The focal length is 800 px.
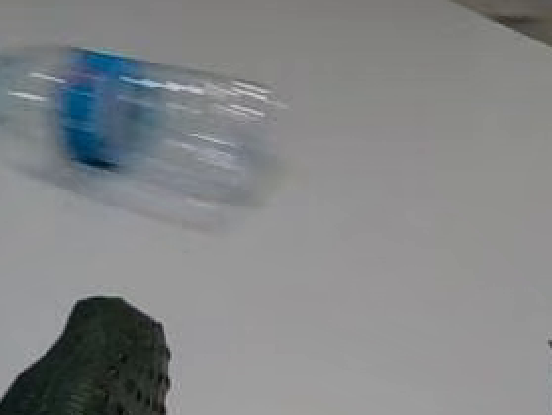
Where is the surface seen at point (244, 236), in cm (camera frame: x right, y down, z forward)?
(-1.3, 1.2, 33.5)

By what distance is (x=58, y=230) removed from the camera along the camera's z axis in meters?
0.318

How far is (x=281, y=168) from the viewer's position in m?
0.394

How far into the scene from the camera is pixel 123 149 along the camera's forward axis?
360mm

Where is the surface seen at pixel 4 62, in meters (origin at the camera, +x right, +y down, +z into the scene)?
(-0.121, -0.064, 0.372)

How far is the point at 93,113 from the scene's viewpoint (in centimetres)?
35.6

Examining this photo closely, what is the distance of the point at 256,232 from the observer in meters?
0.338

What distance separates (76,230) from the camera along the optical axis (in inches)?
12.58

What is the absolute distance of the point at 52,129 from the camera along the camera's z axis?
0.369 metres

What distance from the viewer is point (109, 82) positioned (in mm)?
355

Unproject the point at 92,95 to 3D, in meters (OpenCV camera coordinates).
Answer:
(-0.079, -0.047, 0.355)

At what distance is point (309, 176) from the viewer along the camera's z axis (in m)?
0.392
